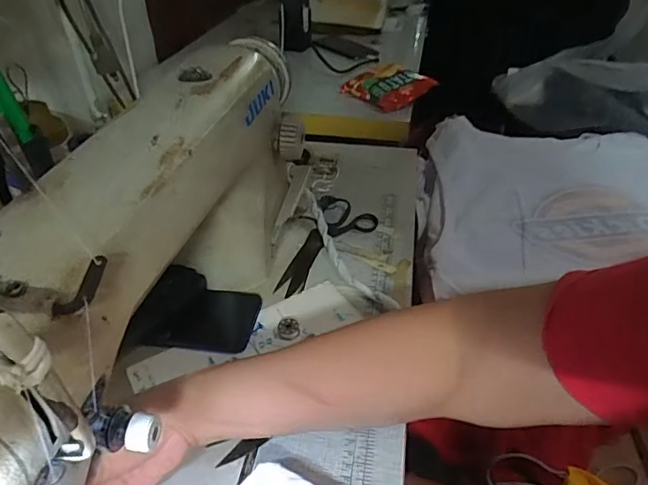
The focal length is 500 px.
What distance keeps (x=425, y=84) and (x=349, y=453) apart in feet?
2.336

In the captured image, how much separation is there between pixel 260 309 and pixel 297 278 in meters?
0.060

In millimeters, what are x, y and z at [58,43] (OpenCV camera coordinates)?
(-388, -291, 733)

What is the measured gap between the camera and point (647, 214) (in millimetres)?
708

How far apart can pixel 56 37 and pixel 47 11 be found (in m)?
0.043

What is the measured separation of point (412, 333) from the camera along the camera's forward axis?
0.358 m

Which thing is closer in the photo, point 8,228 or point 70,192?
point 8,228

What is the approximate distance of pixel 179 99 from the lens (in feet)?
1.257

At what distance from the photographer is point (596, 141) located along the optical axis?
32.37 inches

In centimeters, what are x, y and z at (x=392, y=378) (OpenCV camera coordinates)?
(4.8, 9.6, 35.4)

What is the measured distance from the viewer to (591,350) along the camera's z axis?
29.0 cm

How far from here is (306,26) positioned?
1185 millimetres

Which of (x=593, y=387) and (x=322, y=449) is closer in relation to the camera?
(x=593, y=387)

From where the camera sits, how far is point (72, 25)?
2.154ft

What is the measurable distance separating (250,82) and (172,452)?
0.313 m

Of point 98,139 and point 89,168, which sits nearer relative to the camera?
point 89,168

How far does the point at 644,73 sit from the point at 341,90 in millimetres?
758

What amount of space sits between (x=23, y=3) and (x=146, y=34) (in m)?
0.351

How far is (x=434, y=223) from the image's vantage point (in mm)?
715

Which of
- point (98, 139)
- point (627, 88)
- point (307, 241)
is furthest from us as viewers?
point (627, 88)

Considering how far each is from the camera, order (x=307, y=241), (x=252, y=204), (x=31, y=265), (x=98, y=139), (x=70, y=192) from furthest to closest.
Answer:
1. (x=307, y=241)
2. (x=252, y=204)
3. (x=98, y=139)
4. (x=70, y=192)
5. (x=31, y=265)

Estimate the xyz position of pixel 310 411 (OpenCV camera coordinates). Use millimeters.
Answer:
(-10, 118, 349)

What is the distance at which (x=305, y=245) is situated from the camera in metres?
0.592
